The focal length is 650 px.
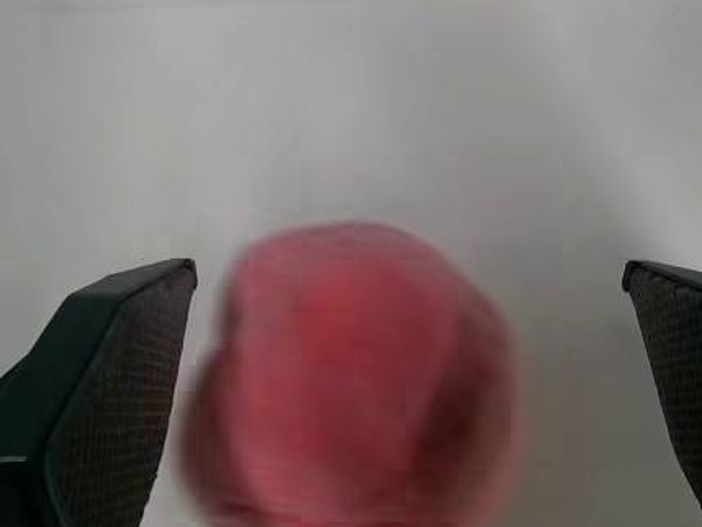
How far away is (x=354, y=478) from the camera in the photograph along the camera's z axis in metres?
0.088

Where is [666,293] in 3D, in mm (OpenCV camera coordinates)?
(44, 4, 90)

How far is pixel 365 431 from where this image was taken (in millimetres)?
90

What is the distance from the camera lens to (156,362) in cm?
8.4

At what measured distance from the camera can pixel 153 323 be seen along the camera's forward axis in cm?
8.3

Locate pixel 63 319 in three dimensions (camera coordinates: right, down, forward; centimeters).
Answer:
(-3.2, 0.6, 7.3)

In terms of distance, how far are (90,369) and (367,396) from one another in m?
0.040

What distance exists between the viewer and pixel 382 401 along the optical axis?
3.62 inches

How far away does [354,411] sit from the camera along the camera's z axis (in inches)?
3.59

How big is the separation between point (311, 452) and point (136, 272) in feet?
0.114

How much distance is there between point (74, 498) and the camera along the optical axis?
2.47 inches

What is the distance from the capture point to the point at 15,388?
64mm

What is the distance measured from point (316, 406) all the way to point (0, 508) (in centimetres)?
4.3

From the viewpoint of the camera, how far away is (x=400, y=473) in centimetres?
8.9

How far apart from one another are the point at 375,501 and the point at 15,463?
47mm

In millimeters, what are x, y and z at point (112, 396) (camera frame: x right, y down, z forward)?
(-26, 14, 70)
